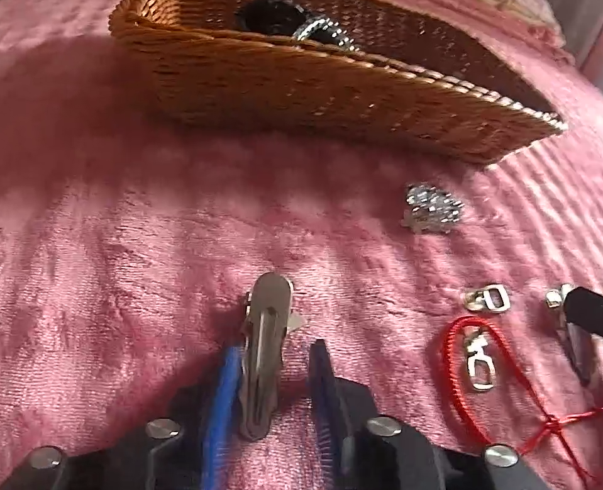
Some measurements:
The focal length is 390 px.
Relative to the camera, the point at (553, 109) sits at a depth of 22 cm.
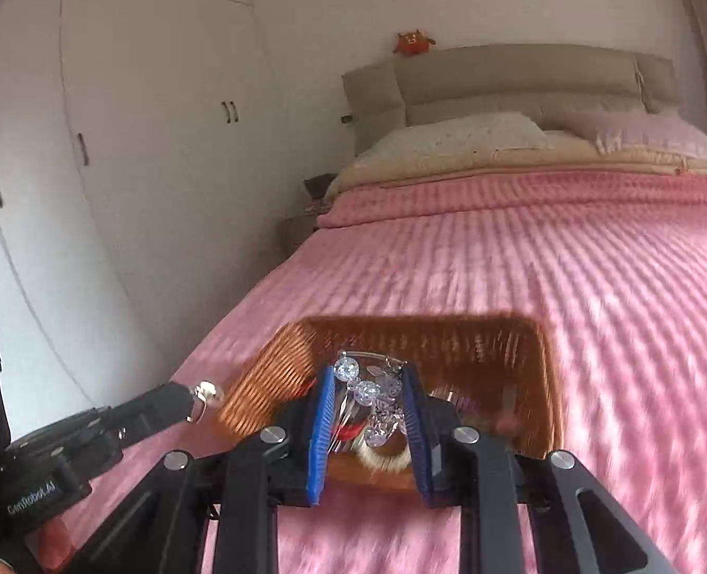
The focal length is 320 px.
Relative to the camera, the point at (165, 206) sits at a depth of 108 cm.
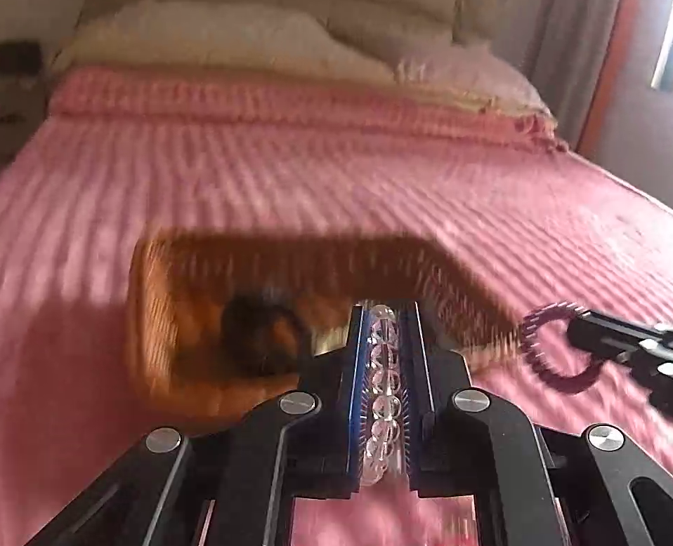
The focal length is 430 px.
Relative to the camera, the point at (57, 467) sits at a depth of 21 cm.
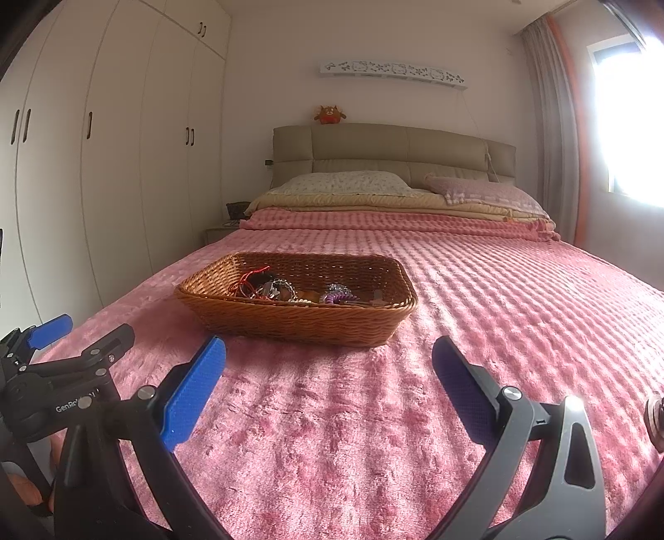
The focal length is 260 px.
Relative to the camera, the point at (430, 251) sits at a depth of 66 cm.
